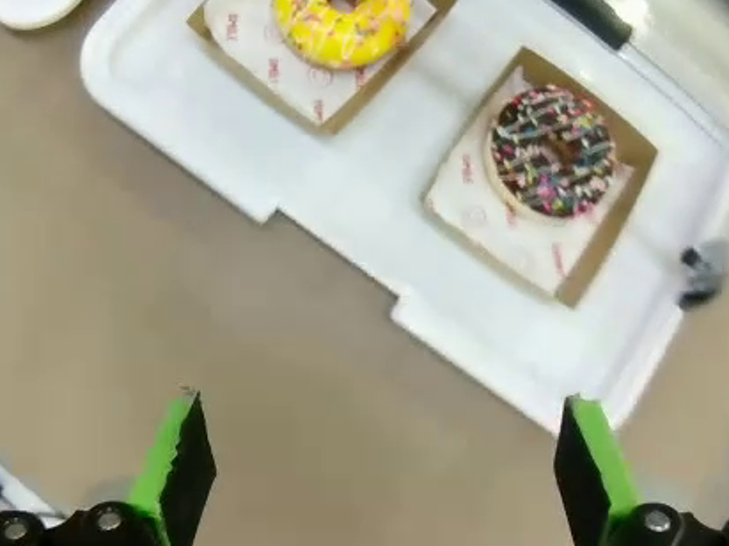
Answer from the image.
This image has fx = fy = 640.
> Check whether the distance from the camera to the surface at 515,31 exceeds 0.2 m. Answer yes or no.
Yes
